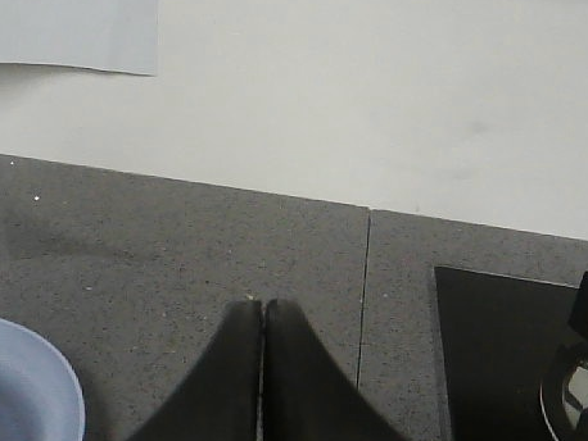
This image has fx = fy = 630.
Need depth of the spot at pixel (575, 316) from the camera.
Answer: 48.0 cm or so.
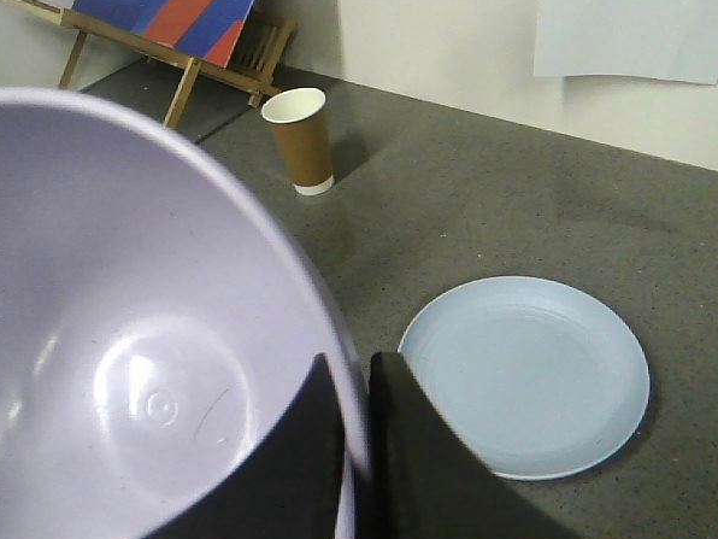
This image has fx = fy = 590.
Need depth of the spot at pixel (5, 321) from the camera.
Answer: 16.3 cm or so.
